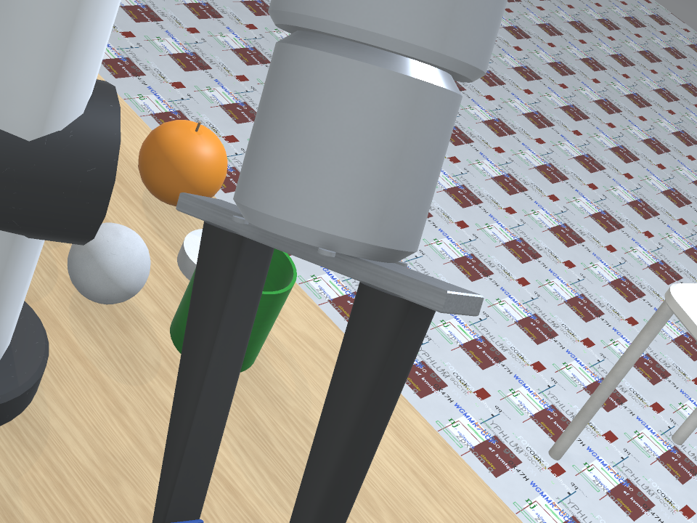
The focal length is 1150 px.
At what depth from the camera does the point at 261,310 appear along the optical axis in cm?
91.2

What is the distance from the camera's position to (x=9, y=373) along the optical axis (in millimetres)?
810

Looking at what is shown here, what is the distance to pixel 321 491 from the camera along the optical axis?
316 mm

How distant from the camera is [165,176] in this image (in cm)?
105.1

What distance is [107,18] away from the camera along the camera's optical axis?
666 mm

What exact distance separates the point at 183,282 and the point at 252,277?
2.216ft

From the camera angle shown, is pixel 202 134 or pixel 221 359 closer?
pixel 221 359

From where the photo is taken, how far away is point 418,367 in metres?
2.39

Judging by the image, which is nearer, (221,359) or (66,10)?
(221,359)

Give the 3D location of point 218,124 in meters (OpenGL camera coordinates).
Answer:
(-0.313, 0.330, -2.785)

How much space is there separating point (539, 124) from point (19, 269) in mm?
2945

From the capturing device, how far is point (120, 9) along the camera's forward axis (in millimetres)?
3020

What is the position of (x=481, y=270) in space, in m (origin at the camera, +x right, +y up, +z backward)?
(0.318, -0.022, -2.772)

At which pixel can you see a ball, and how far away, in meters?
[109, 265], 0.912 meters

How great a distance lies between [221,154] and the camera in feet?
3.52

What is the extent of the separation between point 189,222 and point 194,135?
0.08 meters

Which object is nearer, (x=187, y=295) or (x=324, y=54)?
(x=324, y=54)

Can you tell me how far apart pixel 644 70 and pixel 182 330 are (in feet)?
12.05
